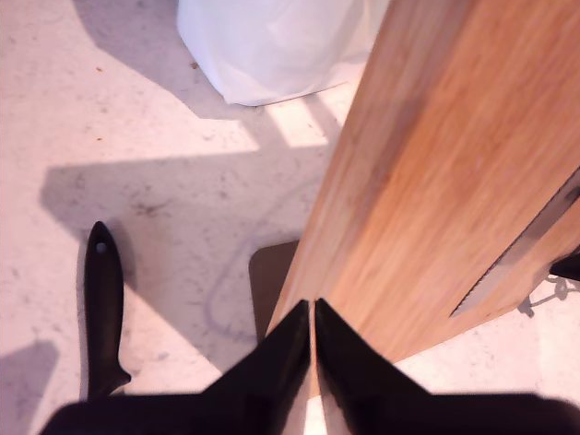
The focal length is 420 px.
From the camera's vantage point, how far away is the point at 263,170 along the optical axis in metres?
0.382

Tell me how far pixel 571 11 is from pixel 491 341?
33.3 centimetres

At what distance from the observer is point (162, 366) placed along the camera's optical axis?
10.95 inches

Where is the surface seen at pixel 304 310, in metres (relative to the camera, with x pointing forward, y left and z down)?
(0.121, -0.004, 0.027)

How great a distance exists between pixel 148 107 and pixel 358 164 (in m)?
0.267

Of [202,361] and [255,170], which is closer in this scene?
[202,361]

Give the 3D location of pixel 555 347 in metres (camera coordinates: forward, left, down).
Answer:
(0.414, -0.268, 0.132)

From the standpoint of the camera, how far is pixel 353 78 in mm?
486

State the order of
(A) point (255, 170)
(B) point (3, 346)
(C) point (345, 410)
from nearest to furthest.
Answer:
(C) point (345, 410) < (B) point (3, 346) < (A) point (255, 170)

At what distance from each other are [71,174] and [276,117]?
192 mm

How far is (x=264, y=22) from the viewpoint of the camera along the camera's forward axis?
0.294 meters

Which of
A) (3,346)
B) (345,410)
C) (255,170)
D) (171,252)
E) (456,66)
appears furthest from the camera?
(255,170)

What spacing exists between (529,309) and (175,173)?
37.5 centimetres

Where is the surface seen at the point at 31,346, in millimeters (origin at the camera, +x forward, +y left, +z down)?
(257, 157, 79)

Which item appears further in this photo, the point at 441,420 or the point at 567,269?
the point at 567,269

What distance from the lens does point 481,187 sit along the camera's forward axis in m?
0.187

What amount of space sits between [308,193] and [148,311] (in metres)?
0.174

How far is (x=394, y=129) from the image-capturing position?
139 mm

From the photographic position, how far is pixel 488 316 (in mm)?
384

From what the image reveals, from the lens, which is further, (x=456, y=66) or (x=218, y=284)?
(x=218, y=284)

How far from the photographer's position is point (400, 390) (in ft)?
0.254

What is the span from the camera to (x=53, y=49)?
359 millimetres

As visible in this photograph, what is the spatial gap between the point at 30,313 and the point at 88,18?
271mm
